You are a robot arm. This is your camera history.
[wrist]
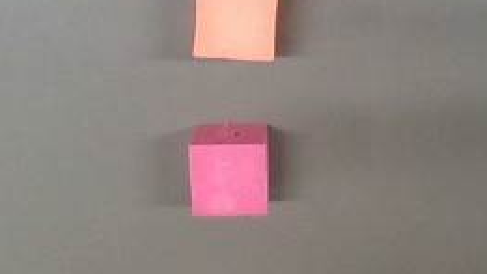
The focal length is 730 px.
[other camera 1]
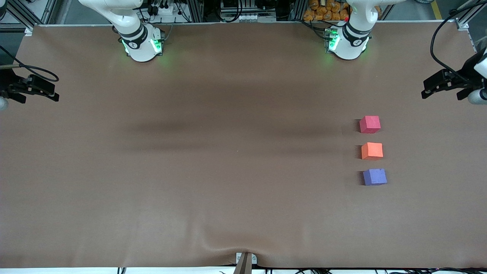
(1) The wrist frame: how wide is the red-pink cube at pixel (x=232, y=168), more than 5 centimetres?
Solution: yes
